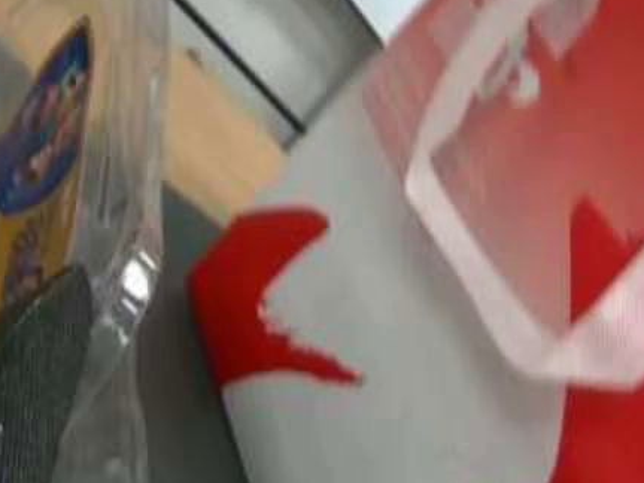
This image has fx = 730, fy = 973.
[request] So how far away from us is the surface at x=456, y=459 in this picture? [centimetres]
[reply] about 29.6 centimetres
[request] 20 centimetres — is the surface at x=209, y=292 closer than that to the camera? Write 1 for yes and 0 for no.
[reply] 0
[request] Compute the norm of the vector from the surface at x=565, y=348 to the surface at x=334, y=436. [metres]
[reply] about 0.130 metres
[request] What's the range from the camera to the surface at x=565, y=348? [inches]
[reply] about 9.3 inches
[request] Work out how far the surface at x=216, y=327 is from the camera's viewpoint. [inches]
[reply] about 16.1 inches
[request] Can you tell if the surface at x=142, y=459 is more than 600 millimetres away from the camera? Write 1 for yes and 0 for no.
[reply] 0
